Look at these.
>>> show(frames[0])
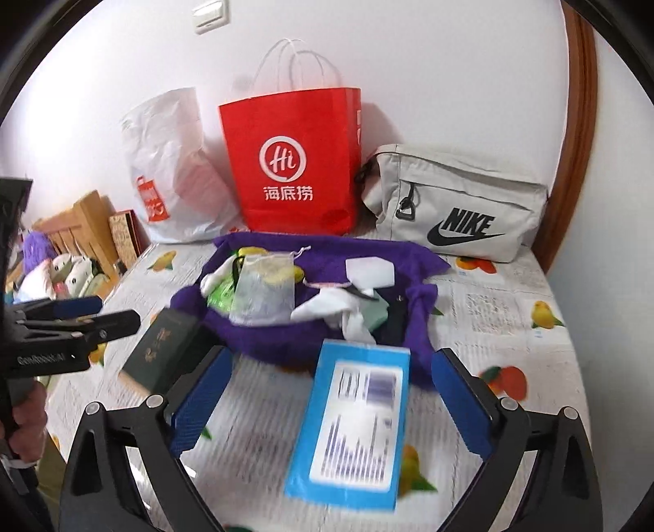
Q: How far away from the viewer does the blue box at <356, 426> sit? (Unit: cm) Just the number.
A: 18.2
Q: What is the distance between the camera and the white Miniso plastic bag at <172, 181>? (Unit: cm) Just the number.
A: 36.1
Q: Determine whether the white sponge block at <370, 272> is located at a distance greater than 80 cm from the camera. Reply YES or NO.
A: NO
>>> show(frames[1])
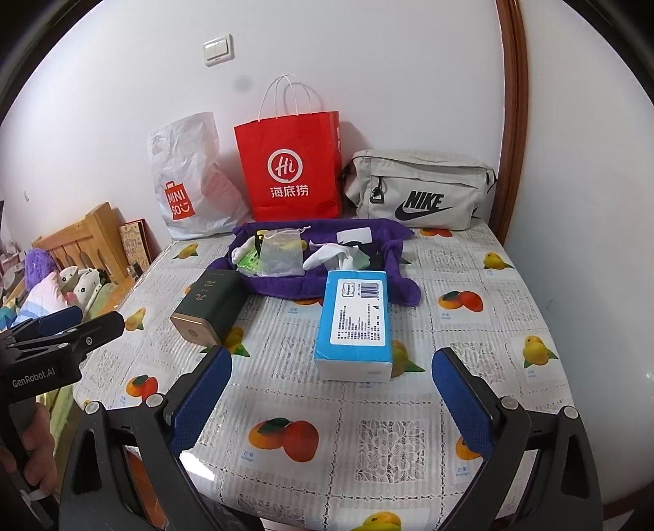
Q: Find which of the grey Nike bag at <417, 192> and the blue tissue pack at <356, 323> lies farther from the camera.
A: grey Nike bag
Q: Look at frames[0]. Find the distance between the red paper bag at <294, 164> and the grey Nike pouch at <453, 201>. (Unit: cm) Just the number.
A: 27.1
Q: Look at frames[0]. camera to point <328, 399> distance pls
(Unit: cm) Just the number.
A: 20.1
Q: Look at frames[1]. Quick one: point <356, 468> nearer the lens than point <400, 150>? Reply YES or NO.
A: YES
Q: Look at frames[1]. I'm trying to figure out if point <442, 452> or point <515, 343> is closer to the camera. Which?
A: point <442, 452>
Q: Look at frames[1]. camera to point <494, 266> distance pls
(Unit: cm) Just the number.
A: 45.8
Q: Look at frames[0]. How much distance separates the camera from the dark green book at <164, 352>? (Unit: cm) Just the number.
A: 23.2
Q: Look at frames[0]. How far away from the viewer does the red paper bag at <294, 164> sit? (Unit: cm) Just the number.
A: 39.1
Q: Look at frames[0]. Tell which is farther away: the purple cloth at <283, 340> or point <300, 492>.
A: purple cloth at <283, 340>
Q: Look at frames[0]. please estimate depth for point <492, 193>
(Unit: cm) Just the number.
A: 34.8
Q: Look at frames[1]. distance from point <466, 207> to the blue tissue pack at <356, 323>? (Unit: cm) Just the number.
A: 43.4
